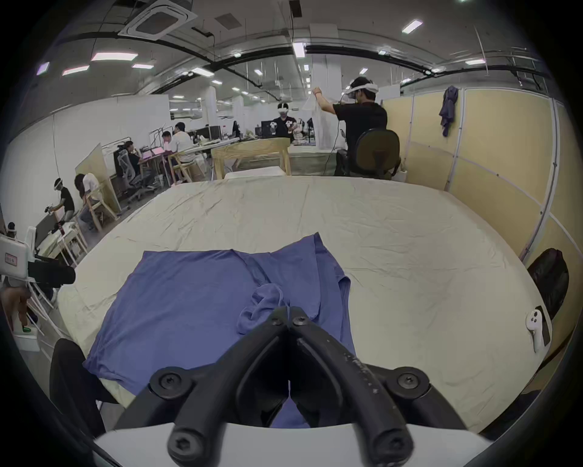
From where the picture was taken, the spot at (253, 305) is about 303 mm away.
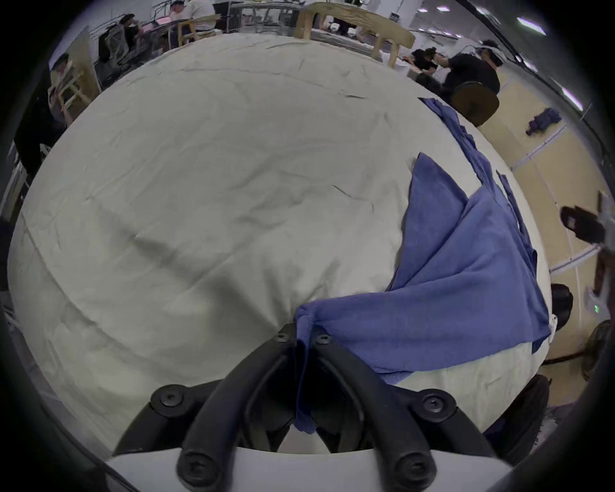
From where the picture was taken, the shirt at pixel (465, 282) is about 108 mm away.
